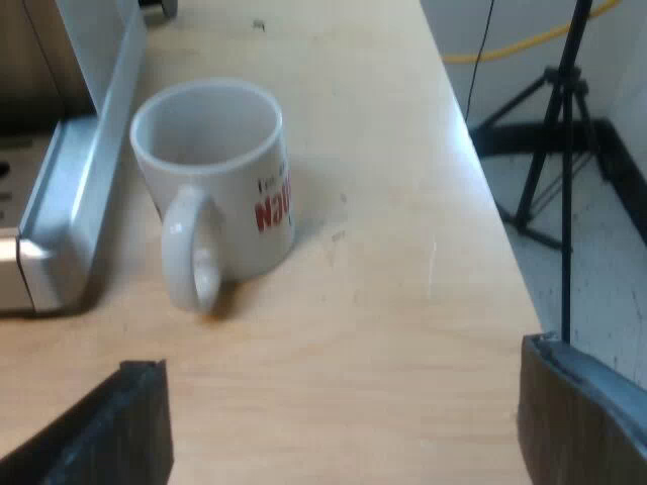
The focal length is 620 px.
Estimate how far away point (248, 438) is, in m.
0.315
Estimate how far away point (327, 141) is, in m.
0.476
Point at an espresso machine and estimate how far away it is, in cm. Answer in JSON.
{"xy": [61, 202], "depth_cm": 35.9}
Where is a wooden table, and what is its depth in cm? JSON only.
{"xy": [394, 293], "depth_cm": 37.6}
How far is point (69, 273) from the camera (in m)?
0.350
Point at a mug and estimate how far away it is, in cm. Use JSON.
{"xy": [217, 187], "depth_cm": 32.0}
